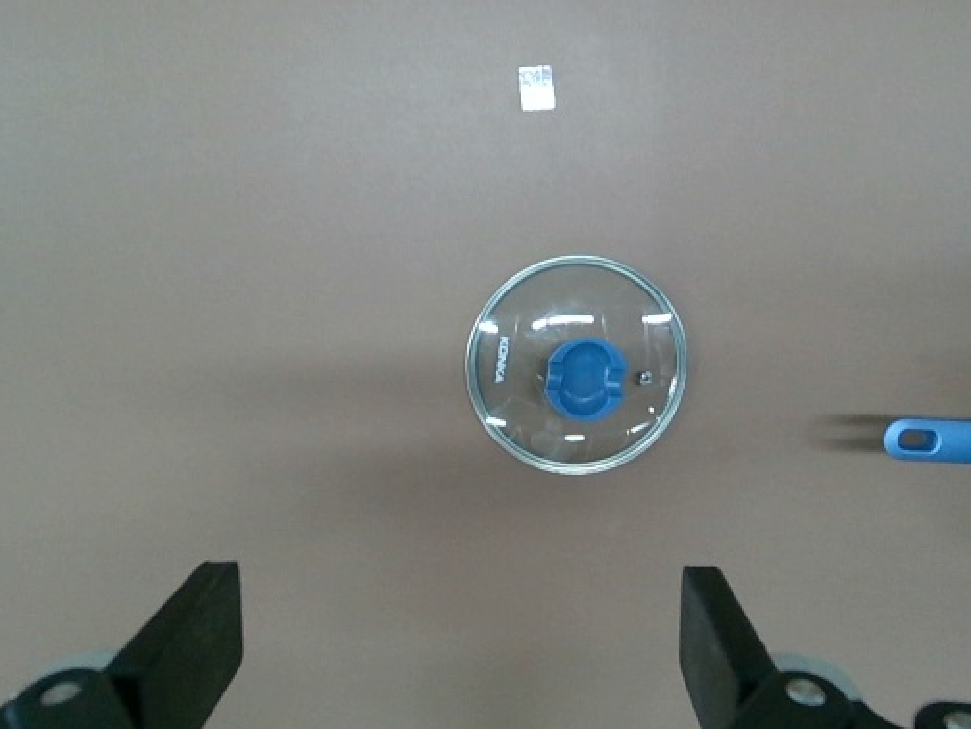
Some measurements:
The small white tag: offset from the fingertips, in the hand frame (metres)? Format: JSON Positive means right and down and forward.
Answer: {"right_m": 0.03, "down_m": -0.18, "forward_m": 0.41}
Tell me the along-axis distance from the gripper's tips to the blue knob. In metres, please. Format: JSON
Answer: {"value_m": 0.38}
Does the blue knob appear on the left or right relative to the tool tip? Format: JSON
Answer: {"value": "right"}
